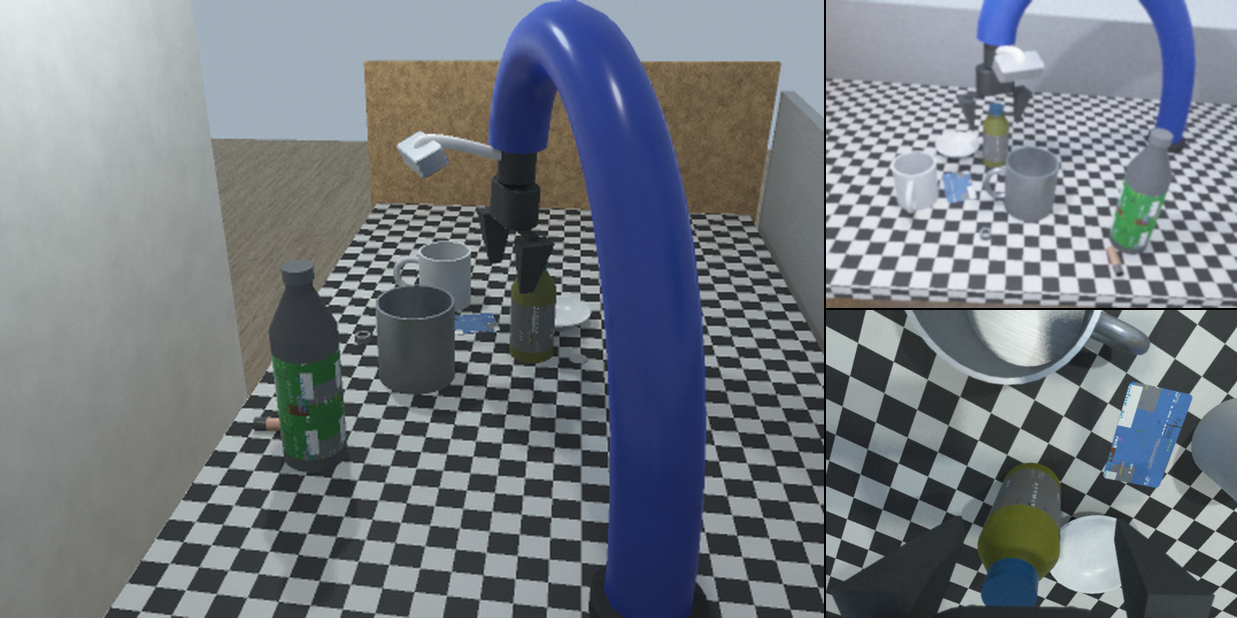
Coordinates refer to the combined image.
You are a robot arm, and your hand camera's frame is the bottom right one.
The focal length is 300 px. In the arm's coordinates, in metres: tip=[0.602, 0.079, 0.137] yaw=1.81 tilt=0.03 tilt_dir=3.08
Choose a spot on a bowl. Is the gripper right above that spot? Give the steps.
Bowl: pixel (1088, 555)
Going straight down, the gripper lands at: (1047, 465)
Offset right in the picture: about 0.042 m
Offset up in the picture: about -0.097 m
Picture right, in the arm's axes = (cos(yaw), sin(yaw)) = (cos(1.81), sin(1.81)) = (-0.237, 0.972)
Picture up, in the arm's axes = (-sin(yaw), cos(yaw)) = (-0.972, -0.237)
Move = offset right * picture right + offset up * picture up = 0.042 * (-0.237, 0.972) + (-0.097) * (-0.972, -0.237) = (0.084, 0.064) m
New position = tip + move = (0.602, 0.079) + (0.084, 0.064) = (0.686, 0.143) m
Distance to move = sqrt(0.084^2 + 0.064^2) = 0.106 m
Lined up (within 0.02 m)? 0.106 >= 0.02, so no
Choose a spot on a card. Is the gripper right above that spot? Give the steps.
Card: pixel (1146, 434)
Going straight down, the gripper lands at: (1047, 465)
Offset right in the picture: about 0.086 m
Offset up in the picture: about 0.031 m
Picture right, in the arm's axes = (cos(yaw), sin(yaw)) = (cos(1.81), sin(1.81)) = (-0.237, 0.972)
Picture up, in the arm's axes = (-sin(yaw), cos(yaw)) = (-0.972, -0.237)
Move = offset right * picture right + offset up * picture up = 0.086 * (-0.237, 0.972) + 0.031 * (-0.972, -0.237) = (-0.051, 0.076) m
New position = tip + move = (0.602, 0.079) + (-0.051, 0.076) = (0.551, 0.155) m
Distance to move = sqrt((-0.051)^2 + 0.076^2) = 0.092 m
Lined up (within 0.02 m)? 0.092 >= 0.02, so no
